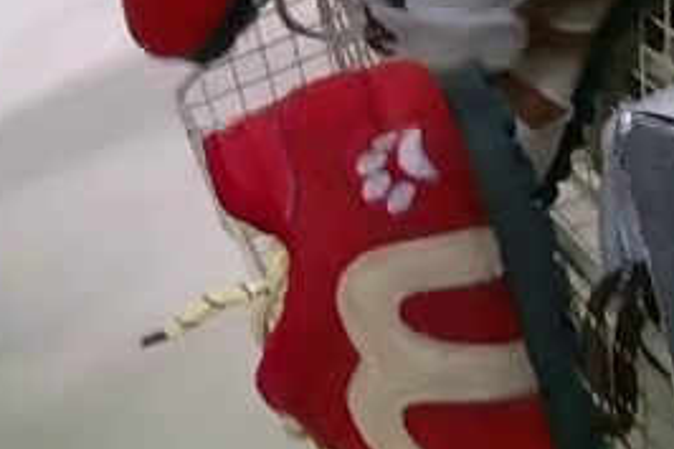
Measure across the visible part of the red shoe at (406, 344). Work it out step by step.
Actual span ≈ 5.8 cm
Endpoints: (262, 393), (515, 309)
Span in pixels = √((515 − 262)² + (393 − 309)²) = 267 px
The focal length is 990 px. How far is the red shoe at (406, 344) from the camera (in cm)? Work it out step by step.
Depth = focal length × actual span ÷ span in pixels = 990 × 5.8 ÷ 267 = 21.5 cm
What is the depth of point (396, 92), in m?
0.214
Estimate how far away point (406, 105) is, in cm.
21.1
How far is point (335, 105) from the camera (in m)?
0.216
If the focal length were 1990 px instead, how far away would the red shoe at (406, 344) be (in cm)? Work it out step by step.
Depth = focal length × actual span ÷ span in pixels = 1990 × 5.8 ÷ 267 = 43.2 cm
